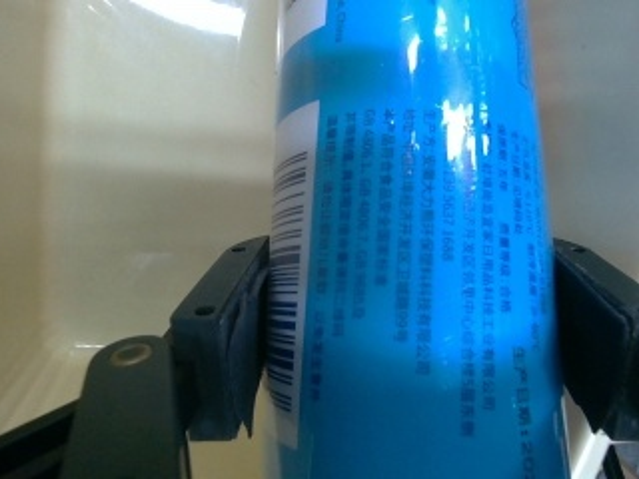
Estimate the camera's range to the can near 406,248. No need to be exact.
About 3 inches.
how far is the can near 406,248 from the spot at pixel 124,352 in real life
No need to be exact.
About 2 inches.
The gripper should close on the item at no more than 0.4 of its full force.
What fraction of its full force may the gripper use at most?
0.4 of full force
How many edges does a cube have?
A cube has twelve edges.
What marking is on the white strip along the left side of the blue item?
A barcode with dark lines
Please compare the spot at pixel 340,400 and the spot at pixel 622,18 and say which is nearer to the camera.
The spot at pixel 340,400.
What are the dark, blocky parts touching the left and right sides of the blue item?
They look like the jaws of a gripper holding it.
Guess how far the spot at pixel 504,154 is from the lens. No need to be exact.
About 3 inches.
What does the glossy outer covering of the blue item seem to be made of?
Thin, shiny plastic
